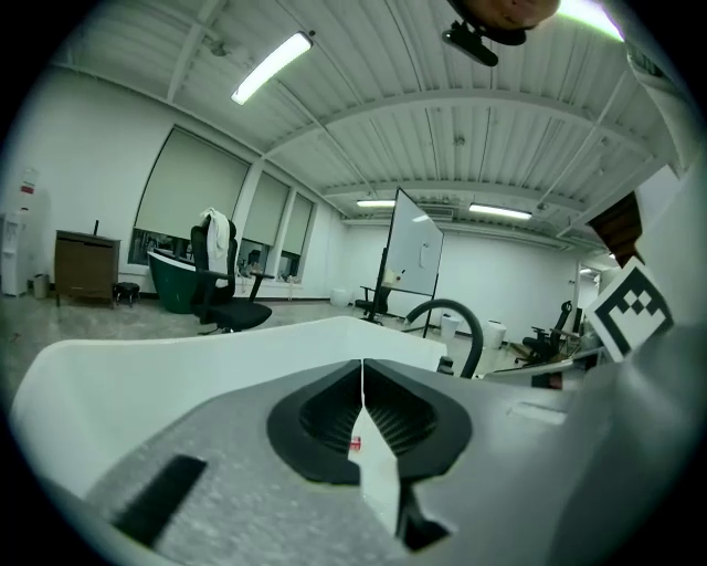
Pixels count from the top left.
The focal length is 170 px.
Depth of the office chair @ (220, 289) from the viewer?
around 1.17 metres
Checking: how far is the office chair @ (220, 289) from the spot at (229, 218)?
around 2.06 metres
Estimate how far from the lens the spot at (296, 134) is.
around 1.94 metres
How far is the spot at (408, 128) located from the spot at (296, 134)?
around 1.60 metres
Now determine: the spot at (349, 202) or the spot at (408, 128), which is farther from the camera?
the spot at (349, 202)
Estimate the true distance between the spot at (241, 171) and the spot at (248, 158).
around 0.27 metres
Between the spot at (229, 218) and the spot at (372, 348), which is nearer the lens?
the spot at (372, 348)
i need the depth for the spot at (248, 158)
around 2.30 metres
